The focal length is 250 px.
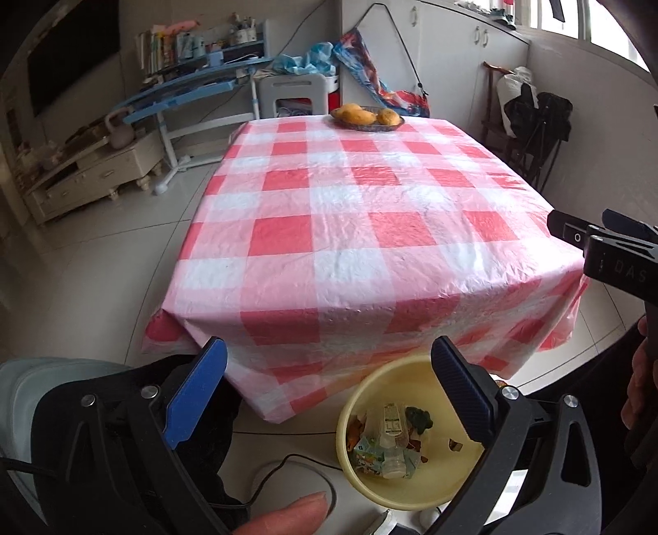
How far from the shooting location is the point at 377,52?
0.897 m

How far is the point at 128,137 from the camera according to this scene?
96.5 centimetres

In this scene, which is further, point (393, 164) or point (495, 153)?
point (495, 153)

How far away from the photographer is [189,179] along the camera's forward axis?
1225 mm

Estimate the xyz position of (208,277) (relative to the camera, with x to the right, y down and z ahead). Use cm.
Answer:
(-9.7, 0.8, 19.2)

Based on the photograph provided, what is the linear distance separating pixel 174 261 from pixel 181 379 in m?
0.891

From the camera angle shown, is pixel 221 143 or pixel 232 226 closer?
pixel 232 226

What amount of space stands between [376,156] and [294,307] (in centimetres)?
27.9

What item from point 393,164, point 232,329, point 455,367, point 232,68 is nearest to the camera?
point 455,367

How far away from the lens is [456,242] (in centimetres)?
22.0

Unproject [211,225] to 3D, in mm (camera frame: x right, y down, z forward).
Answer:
(-118, -43, 238)

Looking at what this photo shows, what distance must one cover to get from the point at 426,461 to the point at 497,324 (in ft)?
1.038

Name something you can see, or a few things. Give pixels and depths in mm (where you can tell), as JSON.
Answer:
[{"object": "cable", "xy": [281, 466]}, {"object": "crumpled carton", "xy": [365, 450], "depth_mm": 367}, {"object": "clear plastic bottle", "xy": [391, 436]}]

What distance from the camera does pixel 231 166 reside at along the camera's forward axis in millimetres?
330

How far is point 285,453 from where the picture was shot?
42.5 cm

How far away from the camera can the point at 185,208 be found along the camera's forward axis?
3.384ft

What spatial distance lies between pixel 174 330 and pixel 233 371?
3.05 inches

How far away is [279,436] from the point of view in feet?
1.473
